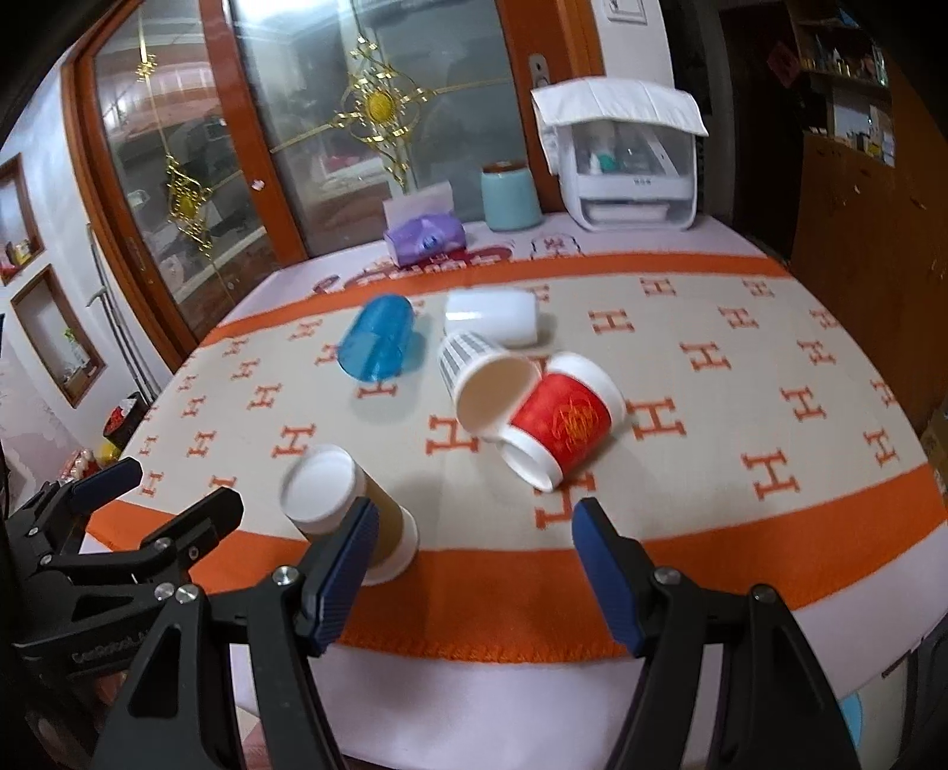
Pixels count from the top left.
**How wide does the hand have to open to take the red paper cup at column 574, row 407? Roughly is fine.**
About 6 cm, judging by the image.

**Can u tell how long the red paper cup at column 574, row 407 is
Roughly is fine.**
Maybe 9 cm.

**How far back from the lens is the blue plastic cup at column 373, row 346? Roughly is fine.**
It's about 36 cm away.

**Find the depth of the white cup at column 498, row 314. Roughly is fine.**
It's about 34 cm away.

